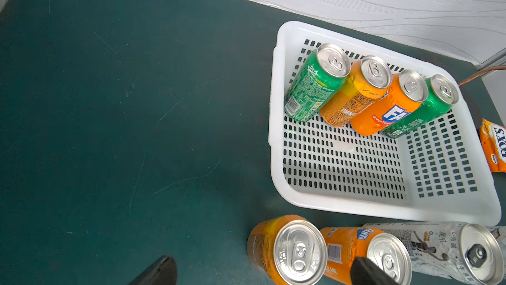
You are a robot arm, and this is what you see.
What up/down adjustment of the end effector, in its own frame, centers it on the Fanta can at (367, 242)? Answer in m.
0.070 m down
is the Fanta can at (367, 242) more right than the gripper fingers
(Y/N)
Y
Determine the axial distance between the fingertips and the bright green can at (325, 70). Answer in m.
0.208 m
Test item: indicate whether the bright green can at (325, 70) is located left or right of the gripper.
Right
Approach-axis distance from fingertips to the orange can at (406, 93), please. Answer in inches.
8.9 in
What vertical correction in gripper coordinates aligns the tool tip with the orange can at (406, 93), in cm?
4.8 cm up
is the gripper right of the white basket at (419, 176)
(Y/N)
N
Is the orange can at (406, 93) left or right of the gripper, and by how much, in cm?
21.1 cm right
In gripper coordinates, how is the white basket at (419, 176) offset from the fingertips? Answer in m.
0.293 m right, 0.093 m down and 0.238 m forward
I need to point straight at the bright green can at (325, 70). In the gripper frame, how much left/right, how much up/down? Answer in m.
0.081 m right and 0.078 m up
